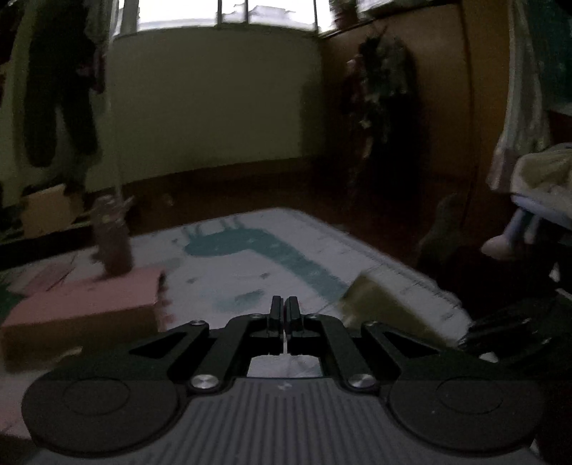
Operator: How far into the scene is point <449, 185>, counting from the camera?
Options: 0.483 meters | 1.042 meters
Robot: 1.042 meters
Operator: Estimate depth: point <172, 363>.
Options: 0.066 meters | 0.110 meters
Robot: 0.066 meters
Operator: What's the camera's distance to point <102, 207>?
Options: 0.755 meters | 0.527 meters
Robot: 0.527 meters
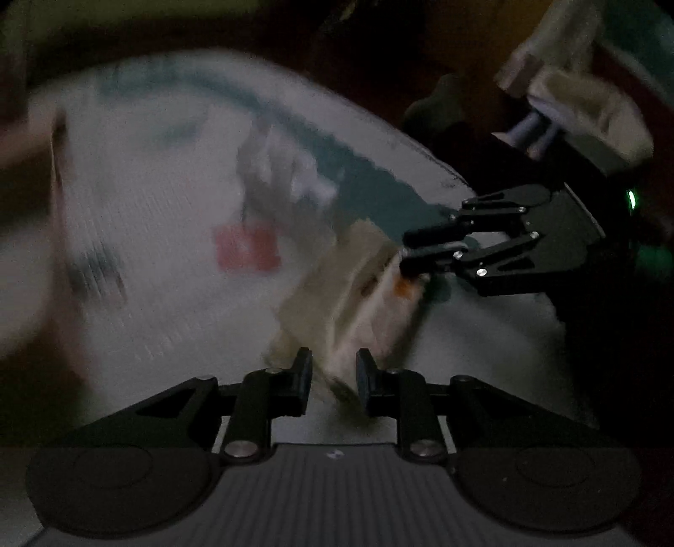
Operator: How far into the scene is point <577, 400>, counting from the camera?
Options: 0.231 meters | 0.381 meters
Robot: 0.231 meters
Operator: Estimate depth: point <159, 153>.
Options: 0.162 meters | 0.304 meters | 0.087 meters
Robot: 0.304 meters
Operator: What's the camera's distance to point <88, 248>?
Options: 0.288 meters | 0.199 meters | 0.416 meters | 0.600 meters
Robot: 0.199 meters
